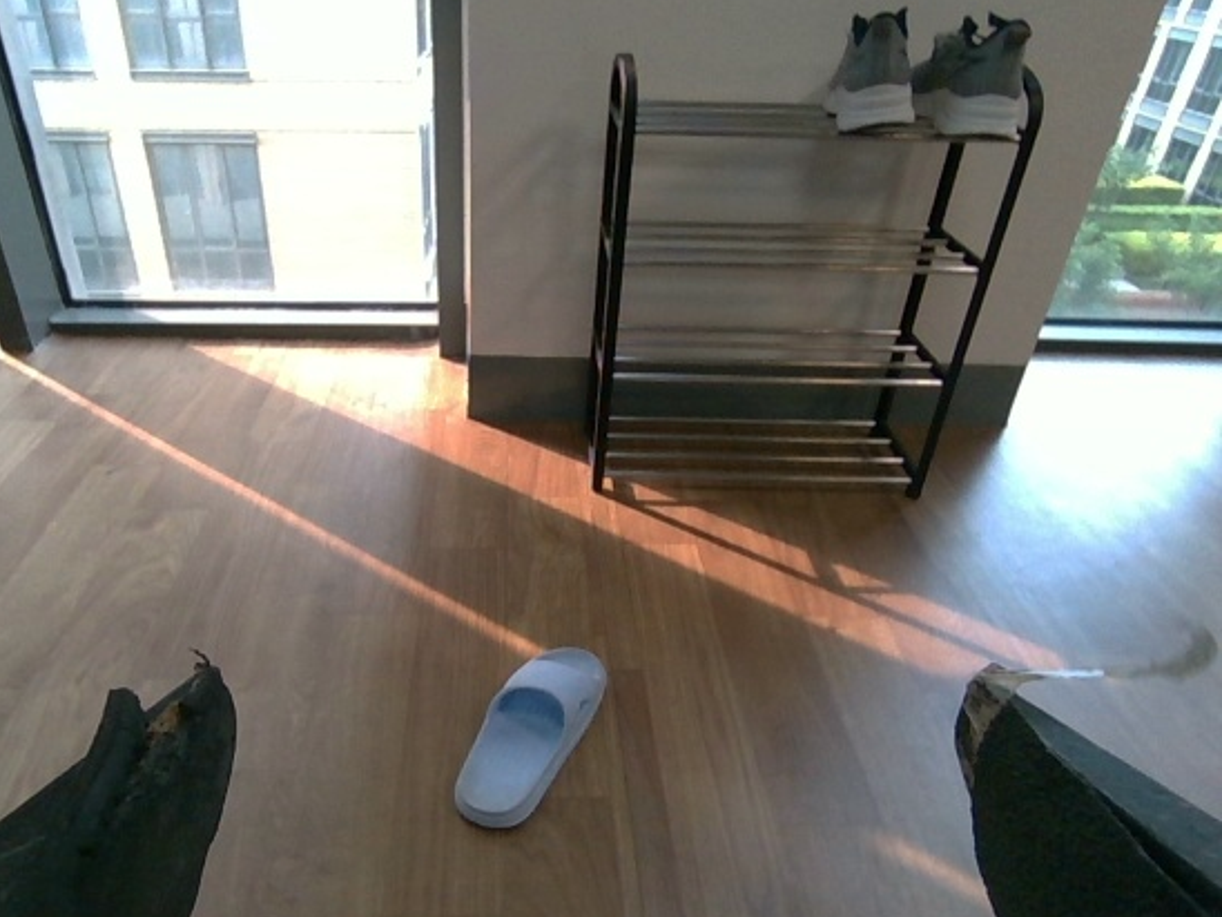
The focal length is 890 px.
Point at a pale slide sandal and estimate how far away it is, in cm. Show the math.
Position in the image: (540, 712)
Edge pixels: (488, 710), (565, 759)
Apparent span = √((565 - 488)² + (759 - 710)²) = 91 px
Actual span ≈ 8.0 cm
Depth = focal length × actual span / apparent span = 890 × 8.0 / 91 = 78.2 cm
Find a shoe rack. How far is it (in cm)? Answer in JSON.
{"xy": [812, 442], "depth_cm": 128.3}
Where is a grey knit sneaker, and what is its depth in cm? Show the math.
Position in the image: (868, 92)
Edge pixels: (862, 17), (870, 126)
Apparent span = √((870 - 862)² + (126 - 17)²) = 109 px
Actual span ≈ 12.5 cm
Depth = focal length × actual span / apparent span = 890 × 12.5 / 109 = 102.1 cm
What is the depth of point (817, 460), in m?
1.222
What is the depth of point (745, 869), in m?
0.707
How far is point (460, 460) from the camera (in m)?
1.227
